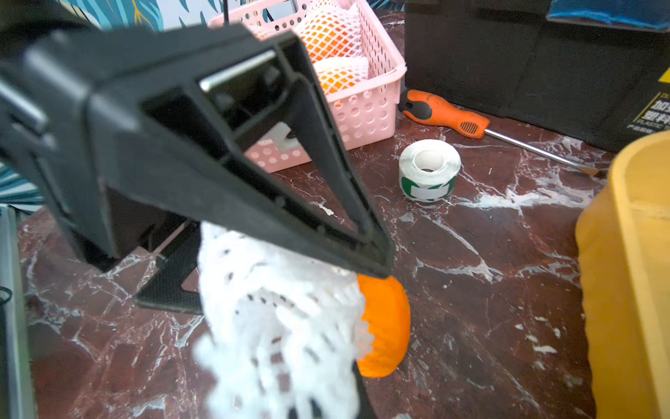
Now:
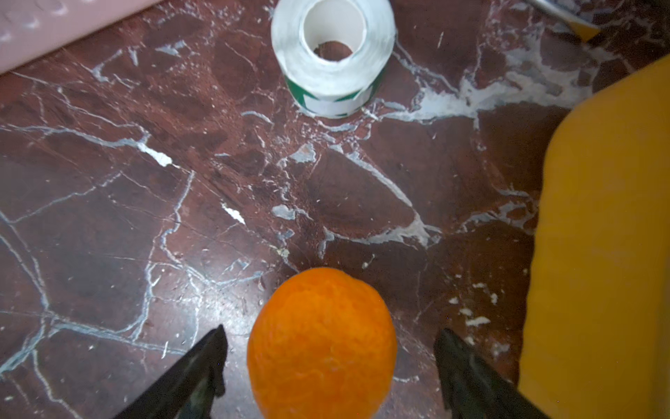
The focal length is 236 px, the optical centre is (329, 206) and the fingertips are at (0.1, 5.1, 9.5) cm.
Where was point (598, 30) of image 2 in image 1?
[597, 170]
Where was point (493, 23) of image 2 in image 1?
[523, 165]
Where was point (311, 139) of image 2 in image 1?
[411, 211]
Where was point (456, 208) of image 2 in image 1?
[512, 260]
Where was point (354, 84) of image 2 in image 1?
[439, 180]
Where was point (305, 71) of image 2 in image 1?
[414, 174]
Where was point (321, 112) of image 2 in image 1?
[418, 197]
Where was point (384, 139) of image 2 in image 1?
[457, 215]
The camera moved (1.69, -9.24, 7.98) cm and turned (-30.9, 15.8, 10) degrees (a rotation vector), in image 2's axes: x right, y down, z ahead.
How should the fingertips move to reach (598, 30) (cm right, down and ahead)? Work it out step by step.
Same point in image 1: (597, 170)
Lens distortion: small
With the camera's turn undone = (597, 170) rotated by (30.9, -15.8, -10) degrees = (511, -4)
Disparity in x = 511 - 598 = -87 px
Pixels from centre = 511 - 329 = 182 px
Depth = (focal length * move right - pixels from centre * move ahead) / disparity = (236 * 1.69 - 182 * 7.98) / (-87) = (398.84 - 1452.36) / (-87) = -1053.52 / (-87) = 12.1 cm
Right of the camera: about 13.9 cm
Down from the camera: about -8.5 cm
Offset = (right, down, depth) - fingertips = (13.9, -8.5, 12.1) - (0.1, 5.1, 9.5) = (13.8, -13.6, 2.6) cm
If I closed now, would that point be between the fingertips? no
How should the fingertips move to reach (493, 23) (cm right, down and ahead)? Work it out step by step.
Same point in image 1: (523, 165)
Lens distortion: small
With the camera's turn undone = (523, 165) rotated by (30.9, -15.8, -10) degrees = (449, -8)
Disparity in x = 449 - 493 = -44 px
Pixels from centre = 449 - 329 = 120 px
Depth = (focal length * move right - pixels from centre * move ahead) / disparity = (236 * 1.69 - 120 * 7.98) / (-44) = (398.84 - 957.6) / (-44) = -558.76 / (-44) = 12.7 cm
Right of the camera: about 8.9 cm
Down from the camera: about -9.2 cm
Offset = (right, down, depth) - fingertips = (8.9, -9.2, 12.7) - (0.1, 5.1, 9.5) = (8.8, -14.3, 3.2) cm
If I closed now, would that point be between the fingertips? no
